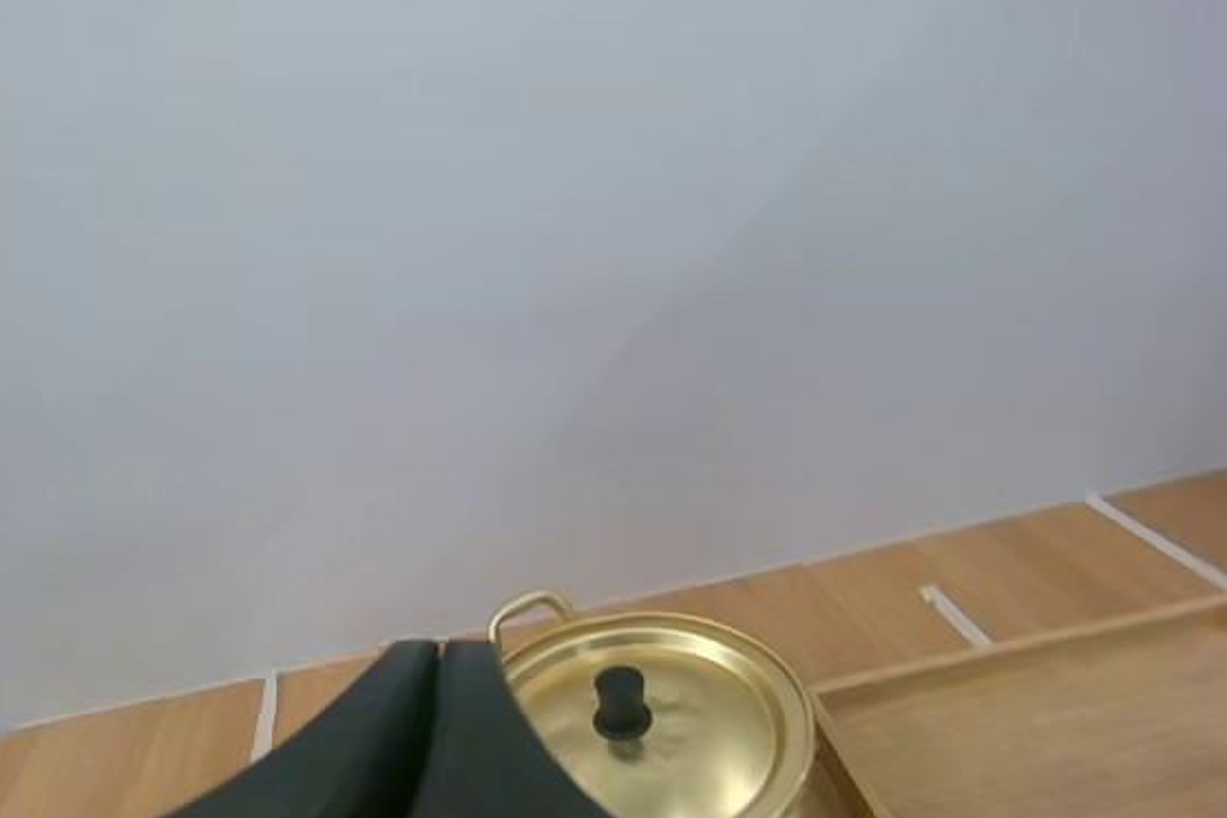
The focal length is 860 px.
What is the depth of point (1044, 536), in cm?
60.4
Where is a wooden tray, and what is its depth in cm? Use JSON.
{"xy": [1033, 781], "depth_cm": 41.3}
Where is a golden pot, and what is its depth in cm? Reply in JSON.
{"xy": [668, 715], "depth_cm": 40.2}
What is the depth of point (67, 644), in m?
0.568
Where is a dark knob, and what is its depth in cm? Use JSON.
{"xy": [620, 719], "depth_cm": 38.8}
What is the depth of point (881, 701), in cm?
47.5
